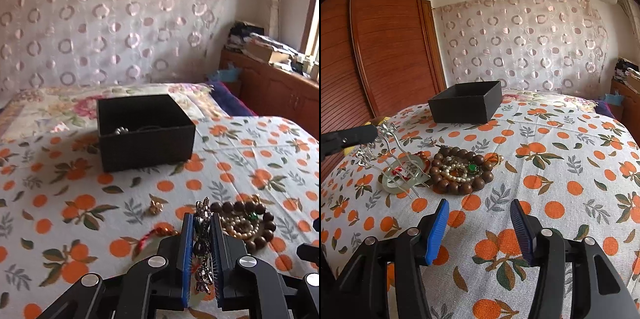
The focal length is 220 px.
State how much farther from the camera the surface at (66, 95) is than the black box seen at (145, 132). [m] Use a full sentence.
How much farther the surface at (66, 95) is than the black box seen at (145, 132) from the camera: 0.97 m.

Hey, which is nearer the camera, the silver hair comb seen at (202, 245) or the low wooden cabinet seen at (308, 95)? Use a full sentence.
Between the silver hair comb seen at (202, 245) and the low wooden cabinet seen at (308, 95), the one more in the foreground is the silver hair comb.

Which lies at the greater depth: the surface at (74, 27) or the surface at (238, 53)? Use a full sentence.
Comparing the surface at (74, 27) with the surface at (238, 53), the object at greater depth is the surface at (238, 53).

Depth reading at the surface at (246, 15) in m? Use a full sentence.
The depth of the surface at (246, 15) is 1.86 m.

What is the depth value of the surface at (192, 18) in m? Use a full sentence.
As far as I can tell, the surface at (192, 18) is 1.80 m from the camera.

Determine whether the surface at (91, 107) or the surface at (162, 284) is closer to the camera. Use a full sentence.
The surface at (91, 107) and the surface at (162, 284) differ in depth, and the closer of them is the surface at (162, 284).

